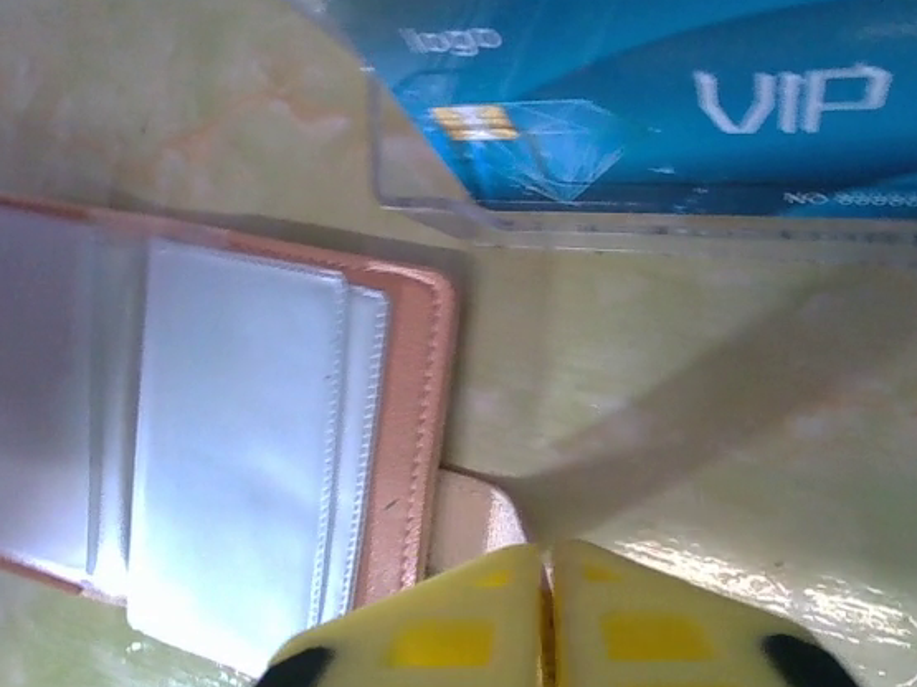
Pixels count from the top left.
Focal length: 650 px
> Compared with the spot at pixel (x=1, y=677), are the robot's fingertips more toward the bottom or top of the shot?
top
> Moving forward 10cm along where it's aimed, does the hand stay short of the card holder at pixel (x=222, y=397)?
no
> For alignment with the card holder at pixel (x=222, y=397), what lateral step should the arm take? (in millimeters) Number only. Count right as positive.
-71
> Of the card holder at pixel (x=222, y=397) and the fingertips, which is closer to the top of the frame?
the card holder at pixel (x=222, y=397)
